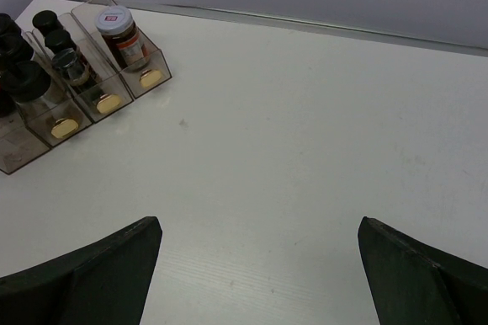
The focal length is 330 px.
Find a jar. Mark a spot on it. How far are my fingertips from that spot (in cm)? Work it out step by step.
Where the fingertips would meet: at (257, 223), depth: about 14.9 cm
Jar: at (114, 23), depth: about 53.6 cm
Forward = object depth - fingertip depth = 53.6 - 14.9 = 38.7 cm
Right of the fingertips: about -23.2 cm
Down from the fingertips: about -27.2 cm
Straight-line distance = sqrt(forward^2 + right^2 + down^2) = sqrt(38.7^2 + (-23.2)^2 + (-27.2)^2) = 52.7 cm
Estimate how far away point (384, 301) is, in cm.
11.6
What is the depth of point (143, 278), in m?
0.128
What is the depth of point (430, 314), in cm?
8.4
